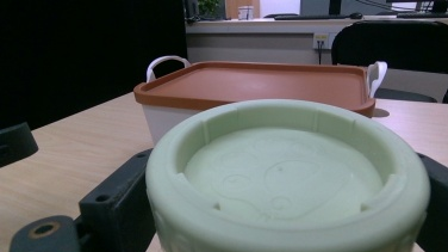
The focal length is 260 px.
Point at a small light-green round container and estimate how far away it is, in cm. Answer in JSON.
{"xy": [288, 185], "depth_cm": 8.0}
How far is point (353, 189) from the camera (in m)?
0.08
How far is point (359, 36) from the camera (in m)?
0.92
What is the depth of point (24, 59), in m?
0.95
